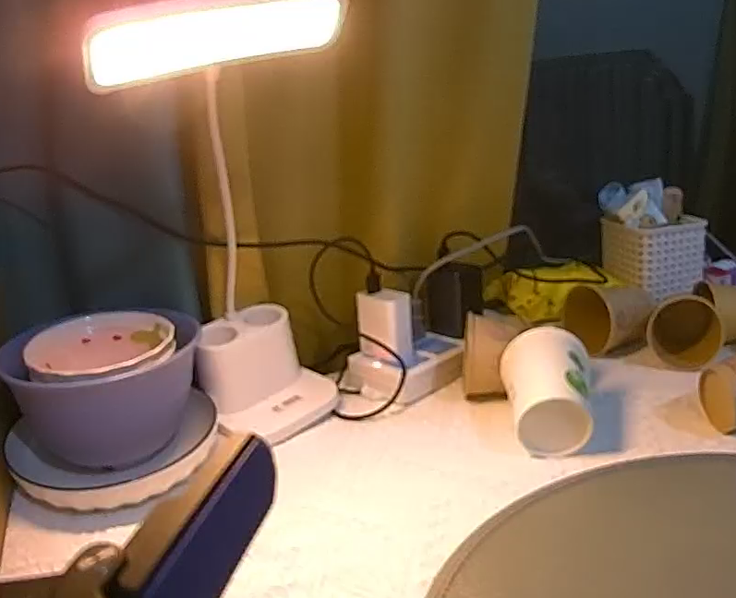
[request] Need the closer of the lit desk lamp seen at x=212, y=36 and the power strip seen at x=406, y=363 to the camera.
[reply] The lit desk lamp is closer.
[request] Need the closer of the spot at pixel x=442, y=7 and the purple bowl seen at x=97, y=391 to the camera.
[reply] The purple bowl seen at x=97, y=391 is closer.
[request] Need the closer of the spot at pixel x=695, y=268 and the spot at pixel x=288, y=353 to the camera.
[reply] The spot at pixel x=288, y=353 is closer.
